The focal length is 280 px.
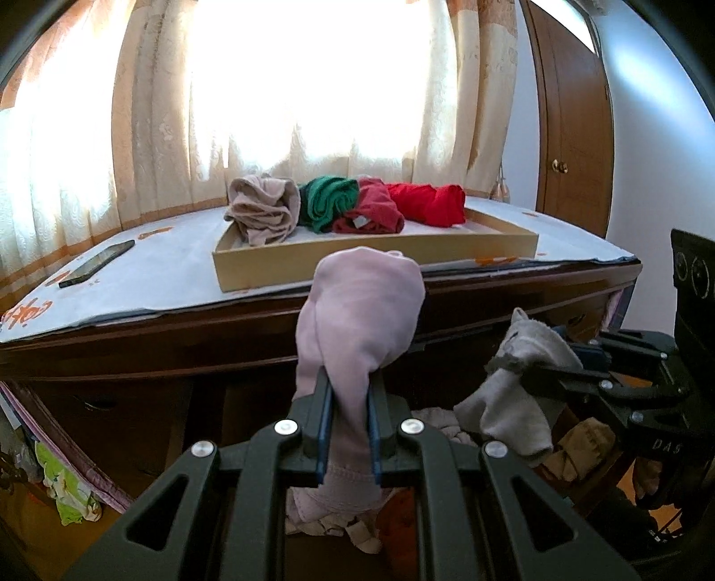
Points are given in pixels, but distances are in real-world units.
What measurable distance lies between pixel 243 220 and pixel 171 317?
0.440 feet

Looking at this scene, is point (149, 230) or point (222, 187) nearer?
point (149, 230)

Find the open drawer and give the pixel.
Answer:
(328, 555)

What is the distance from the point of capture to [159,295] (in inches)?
7.09

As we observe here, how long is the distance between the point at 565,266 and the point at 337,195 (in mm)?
286

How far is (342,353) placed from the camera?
0.112 meters

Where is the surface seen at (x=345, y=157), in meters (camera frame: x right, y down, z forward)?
(-0.020, -0.389, 0.634)

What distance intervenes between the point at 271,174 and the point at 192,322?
569 millimetres

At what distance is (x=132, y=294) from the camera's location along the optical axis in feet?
0.606

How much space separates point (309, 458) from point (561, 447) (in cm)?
28.6

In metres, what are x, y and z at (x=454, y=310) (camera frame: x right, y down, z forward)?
(0.085, 0.002, 0.219)

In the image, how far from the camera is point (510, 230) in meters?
0.274

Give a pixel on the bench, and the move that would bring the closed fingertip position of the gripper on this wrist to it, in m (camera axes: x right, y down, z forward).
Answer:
(179, 268), offset (-0.171, -0.073, 0.100)

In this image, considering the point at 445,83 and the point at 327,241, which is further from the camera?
the point at 445,83

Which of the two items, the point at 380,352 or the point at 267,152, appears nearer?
the point at 380,352

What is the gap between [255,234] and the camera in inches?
10.86

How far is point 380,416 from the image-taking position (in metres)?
0.089

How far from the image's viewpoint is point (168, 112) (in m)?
0.419

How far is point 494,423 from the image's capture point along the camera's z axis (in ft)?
0.394
